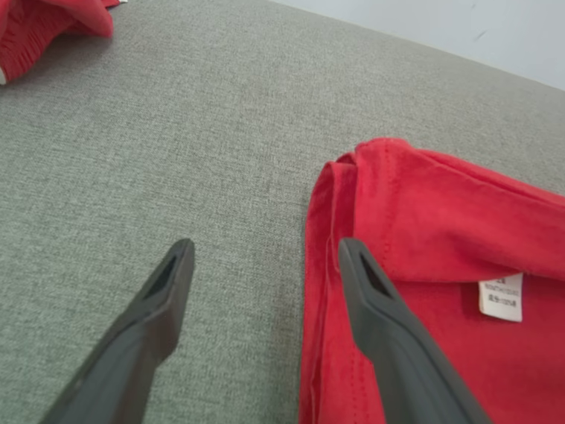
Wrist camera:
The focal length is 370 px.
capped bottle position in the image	can't see any capped bottle
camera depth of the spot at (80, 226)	5.2 inches
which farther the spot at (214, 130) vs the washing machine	not in the image
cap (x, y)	not in frame
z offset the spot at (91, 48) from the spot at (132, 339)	5.2 inches
